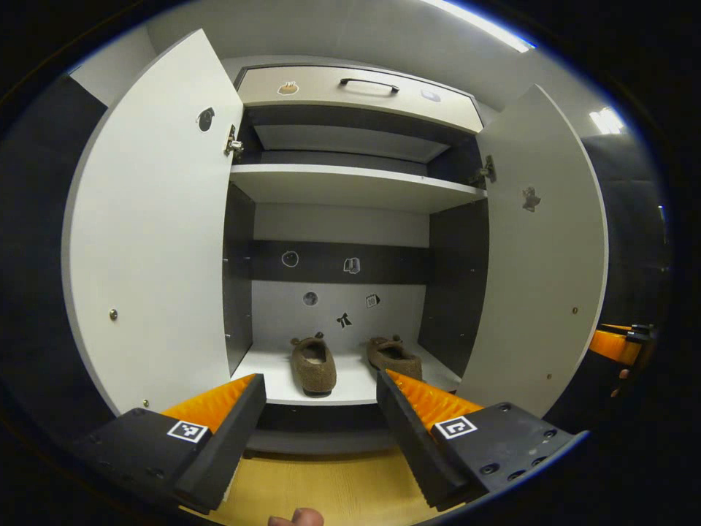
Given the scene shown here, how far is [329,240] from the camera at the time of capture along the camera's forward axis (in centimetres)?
62.4

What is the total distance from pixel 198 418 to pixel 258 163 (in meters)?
0.659

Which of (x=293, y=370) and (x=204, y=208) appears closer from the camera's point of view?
(x=204, y=208)

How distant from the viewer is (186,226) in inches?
8.29

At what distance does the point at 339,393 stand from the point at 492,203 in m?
0.503

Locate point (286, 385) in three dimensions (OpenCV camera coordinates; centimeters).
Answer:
(-12.1, 28.2, 39.9)

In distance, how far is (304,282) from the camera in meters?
0.617

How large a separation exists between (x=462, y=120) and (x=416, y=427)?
59.0cm

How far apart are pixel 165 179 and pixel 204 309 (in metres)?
0.195

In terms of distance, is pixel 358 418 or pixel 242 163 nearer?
pixel 242 163

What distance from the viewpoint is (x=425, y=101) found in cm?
37.7

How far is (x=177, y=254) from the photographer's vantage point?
19.5 centimetres

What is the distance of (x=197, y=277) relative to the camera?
0.244m

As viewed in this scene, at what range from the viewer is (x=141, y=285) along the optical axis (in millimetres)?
132

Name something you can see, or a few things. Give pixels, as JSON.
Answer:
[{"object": "dark handle", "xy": [368, 83]}]

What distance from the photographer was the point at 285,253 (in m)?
0.604

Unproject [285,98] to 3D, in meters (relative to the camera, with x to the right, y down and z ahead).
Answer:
(-0.109, -0.357, 0.327)

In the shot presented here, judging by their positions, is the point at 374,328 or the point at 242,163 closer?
the point at 242,163
